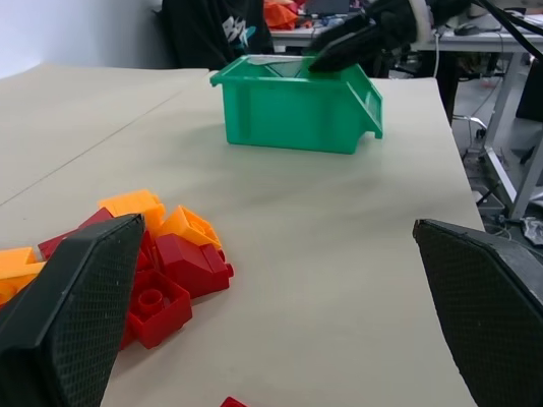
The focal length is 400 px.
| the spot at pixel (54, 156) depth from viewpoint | 438 mm |
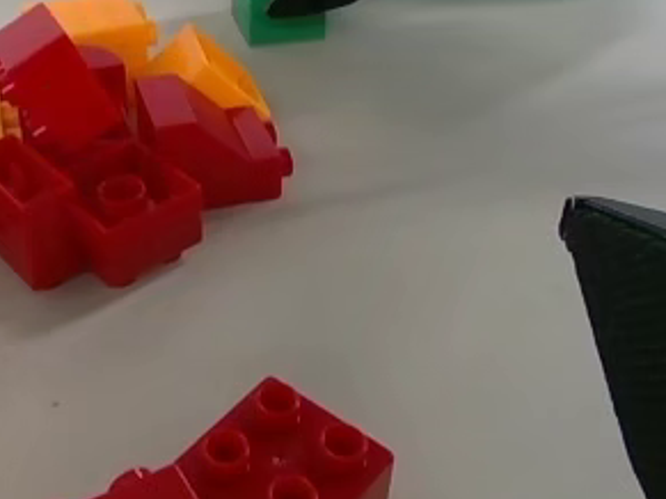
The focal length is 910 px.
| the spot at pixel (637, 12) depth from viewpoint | 382 mm |
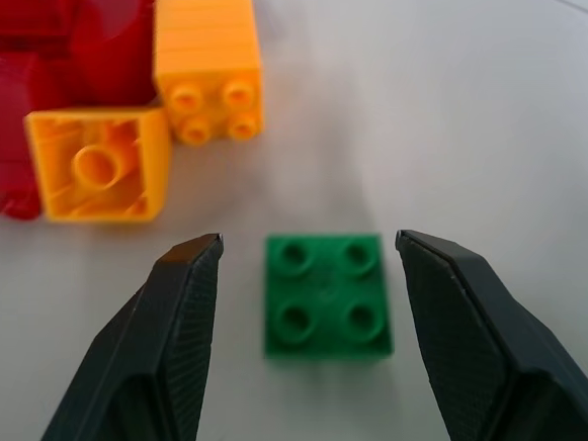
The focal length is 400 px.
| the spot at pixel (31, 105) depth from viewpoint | 112 mm |
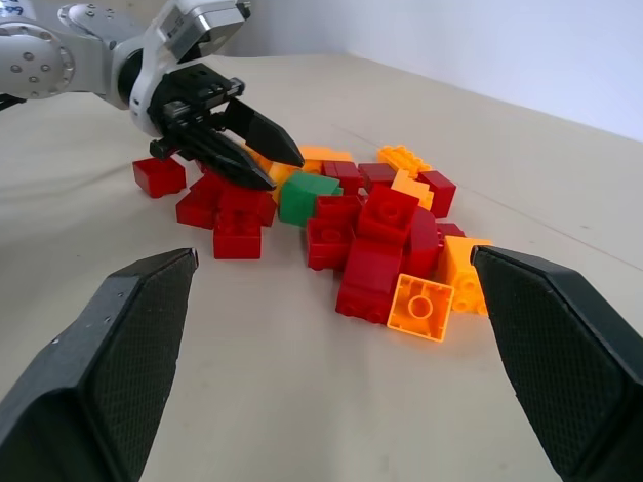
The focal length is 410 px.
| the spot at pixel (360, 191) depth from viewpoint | 349 mm |
